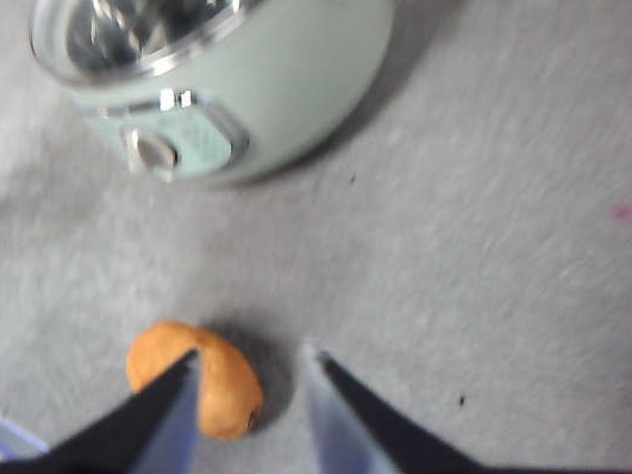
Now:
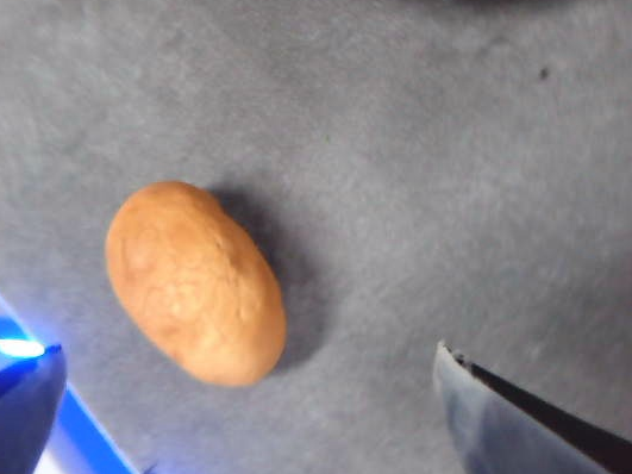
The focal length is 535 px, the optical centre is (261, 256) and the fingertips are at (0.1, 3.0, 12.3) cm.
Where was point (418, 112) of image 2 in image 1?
[295, 230]
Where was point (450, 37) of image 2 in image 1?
[296, 186]
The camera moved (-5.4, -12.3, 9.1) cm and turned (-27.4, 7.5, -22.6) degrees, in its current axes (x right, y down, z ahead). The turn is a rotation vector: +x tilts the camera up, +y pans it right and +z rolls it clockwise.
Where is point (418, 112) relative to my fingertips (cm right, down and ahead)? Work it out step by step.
In image 1: (295, 230)
Lens distortion: small
With the camera's turn undone = (295, 230) rotated by (27.4, -7.5, 22.6) degrees = (289, -44)
Shift in y = -44 - 112 = -156 px
Pixels from centre = -44 - 256 = -300 px
Depth = (focal length * move down - pixels from centre * move ahead) / shift = (535 * (-12.3) - (-300) * 9.1) / (-156) = (-6580.5 - (-2730)) / (-156) = -3850.5 / (-156) = 24.7 cm
Right of the camera = (x - centre x) * depth / focal length = (418 - 261) * 24.7 / 535 = 7.2 cm
Down from the camera = (y - centre y) * depth / focal length = (112 - 256) * 24.7 / 535 = -6.6 cm
Offset = (right, down, depth) - fingertips = (7.2, -6.6, 24.7) - (0.1, 3.0, 12.3) = (7.1, -9.6, 12.4) cm
Would the fingertips close on that exact spot? no
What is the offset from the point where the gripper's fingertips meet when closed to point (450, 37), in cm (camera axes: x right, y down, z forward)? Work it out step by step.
In image 1: (296, 186)
Lens distortion: small
With the camera's turn undone = (296, 186) rotated by (27.4, -7.5, 22.6) degrees = (313, -98)
Shift in x = 313 - 450 = -137 px
Pixels from centre = 313 - 261 = 52 px
Depth = (focal length * move right - pixels from centre * move ahead) / shift = (535 * (-5.4) - 52 * 9.1) / (-137) = (-2889 - 473.2) / (-137) = -3362.2 / (-137) = 24.5 cm
Right of the camera = (x - centre x) * depth / focal length = (450 - 261) * 24.5 / 535 = 8.7 cm
Down from the camera = (y - centre y) * depth / focal length = (37 - 256) * 24.5 / 535 = -10.0 cm
Offset = (right, down, depth) - fingertips = (8.7, -10.0, 24.5) - (0.1, 3.0, 12.3) = (8.6, -13.0, 12.2) cm
Would the fingertips close on that exact spot? no
